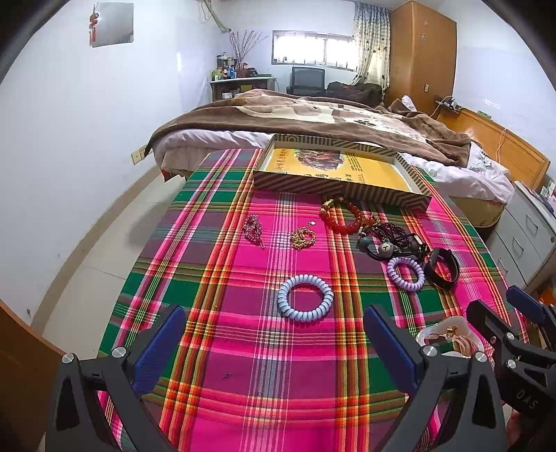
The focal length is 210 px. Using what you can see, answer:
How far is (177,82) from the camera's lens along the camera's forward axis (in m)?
1.42

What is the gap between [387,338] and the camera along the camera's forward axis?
0.261 feet

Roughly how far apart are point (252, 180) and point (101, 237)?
1.22 m

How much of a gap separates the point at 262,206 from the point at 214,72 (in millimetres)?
2724

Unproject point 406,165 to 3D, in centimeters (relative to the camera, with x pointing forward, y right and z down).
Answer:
(40.8, 30.5, -18.1)

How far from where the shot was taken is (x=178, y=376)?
14.5 cm

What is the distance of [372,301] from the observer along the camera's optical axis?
0.669 feet

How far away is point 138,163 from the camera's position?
1276 millimetres

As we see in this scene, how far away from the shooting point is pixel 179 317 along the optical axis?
0.327 ft

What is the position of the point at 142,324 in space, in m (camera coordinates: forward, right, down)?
(0.177, -0.137, 0.083)

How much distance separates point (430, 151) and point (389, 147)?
0.33 meters

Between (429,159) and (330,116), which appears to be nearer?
(429,159)

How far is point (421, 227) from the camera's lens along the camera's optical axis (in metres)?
0.29

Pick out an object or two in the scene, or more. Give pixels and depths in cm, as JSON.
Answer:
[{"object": "yellow printed sheet", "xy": [364, 171], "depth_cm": 41.5}]

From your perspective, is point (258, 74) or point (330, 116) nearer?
point (330, 116)

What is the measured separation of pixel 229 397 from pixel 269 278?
0.13m

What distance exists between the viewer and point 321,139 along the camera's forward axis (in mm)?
484

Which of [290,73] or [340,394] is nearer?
[340,394]
